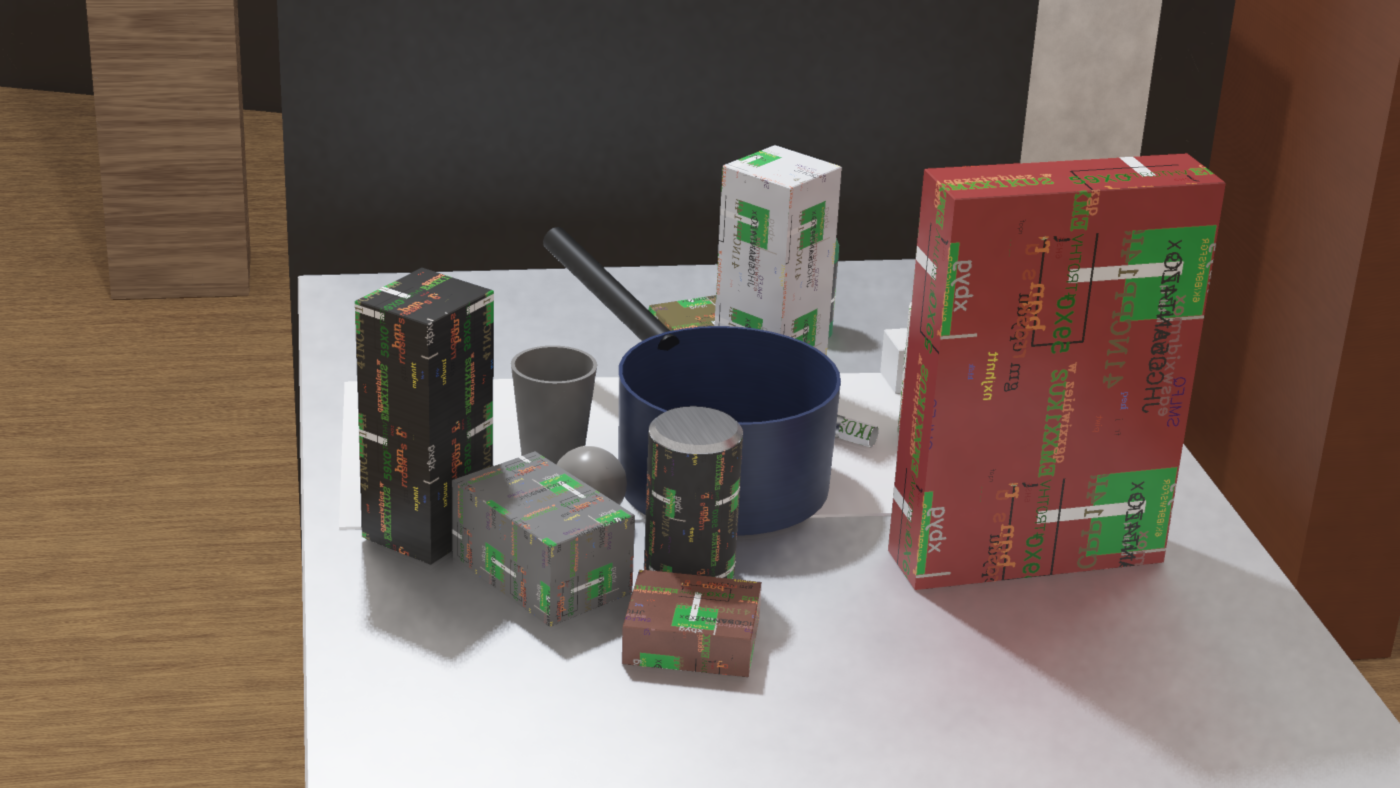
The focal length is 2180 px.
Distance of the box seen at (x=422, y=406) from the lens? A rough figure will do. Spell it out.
One hundred fifty-one centimetres.
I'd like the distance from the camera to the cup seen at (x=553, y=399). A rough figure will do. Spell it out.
One hundred sixty-four centimetres.
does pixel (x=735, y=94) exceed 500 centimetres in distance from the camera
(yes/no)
No.
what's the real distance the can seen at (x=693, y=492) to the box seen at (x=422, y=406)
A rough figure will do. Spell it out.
Twenty centimetres.
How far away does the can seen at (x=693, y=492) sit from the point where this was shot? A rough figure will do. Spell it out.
One hundred fifty-one centimetres.
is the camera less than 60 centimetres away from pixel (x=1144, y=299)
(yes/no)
No.
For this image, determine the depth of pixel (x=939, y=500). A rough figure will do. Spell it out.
One hundred fifty-four centimetres.
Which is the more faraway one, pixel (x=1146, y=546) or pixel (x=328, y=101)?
Pixel (x=328, y=101).
